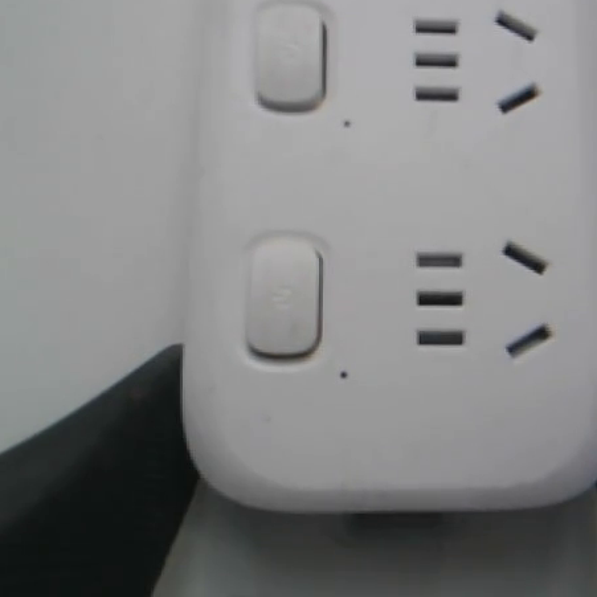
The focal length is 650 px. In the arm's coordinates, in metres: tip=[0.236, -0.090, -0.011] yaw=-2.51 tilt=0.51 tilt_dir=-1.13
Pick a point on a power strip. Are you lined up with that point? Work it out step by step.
Power strip: pixel (403, 342)
Going straight down, the gripper lands at: (405, 423)
Error right in the picture ≈ -0.004 m
Error up in the picture ≈ 0.015 m
Picture right, in the arm's axes = (cos(yaw), sin(yaw)) = (cos(-2.51), sin(-2.51)) = (-0.807, -0.590)
Picture up, in the arm's axes = (-sin(yaw), cos(yaw)) = (0.590, -0.807)
Move = error right × picture right + error up × picture up = -0.004 × (-0.807, -0.590) + 0.015 × (0.590, -0.807) = (0.012, -0.010) m
Goal = tip + move = (0.236, -0.090) + (0.012, -0.010) = (0.248, -0.100) m
Distance to move = √(0.012² + (-0.010)²) = 0.016 m
Lined up (within 0.02 m)? 0.016 < 0.02, so yes
